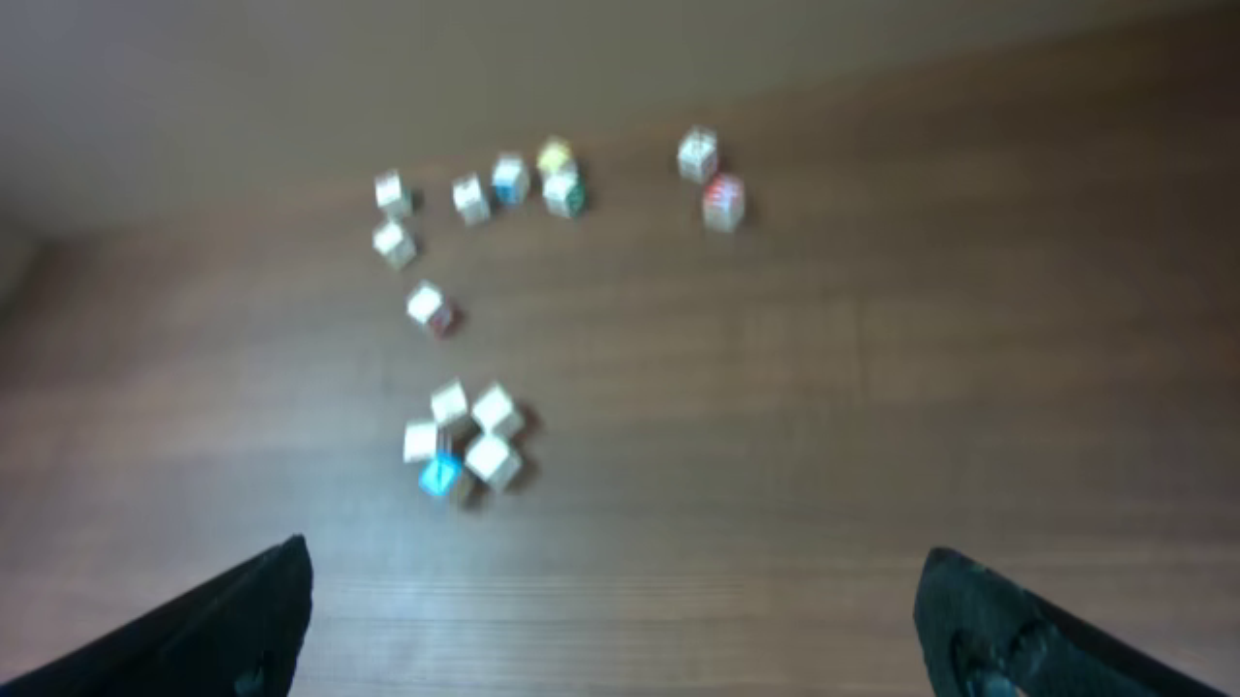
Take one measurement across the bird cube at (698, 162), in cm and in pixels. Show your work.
Physical size ≈ 5.4 cm
Edge pixels: (698, 128), (698, 182)
Size in pixels = 182 - 128 = 54 px
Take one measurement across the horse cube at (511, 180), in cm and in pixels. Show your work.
Physical size ≈ 5.3 cm
Edge pixels: (511, 155), (511, 204)
Size in pixels = 204 - 155 = 49 px
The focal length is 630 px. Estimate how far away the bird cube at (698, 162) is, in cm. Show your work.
Depth = focal length * physical size / size in pixels = 630 * 5.4 / 54 = 63.0 cm
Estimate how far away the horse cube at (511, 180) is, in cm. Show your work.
Depth = focal length * physical size / size in pixels = 630 * 5.3 / 49 = 68.1 cm
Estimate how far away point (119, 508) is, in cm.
62.2
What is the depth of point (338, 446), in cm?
59.2
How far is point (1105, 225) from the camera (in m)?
0.509
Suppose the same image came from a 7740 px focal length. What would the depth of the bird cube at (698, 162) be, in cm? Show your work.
Depth = focal length * physical size / size in pixels = 7740 * 5.4 / 54 = 774.0 cm
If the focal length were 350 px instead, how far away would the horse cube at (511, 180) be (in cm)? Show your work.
Depth = focal length * physical size / size in pixels = 350 * 5.3 / 49 = 37.9 cm
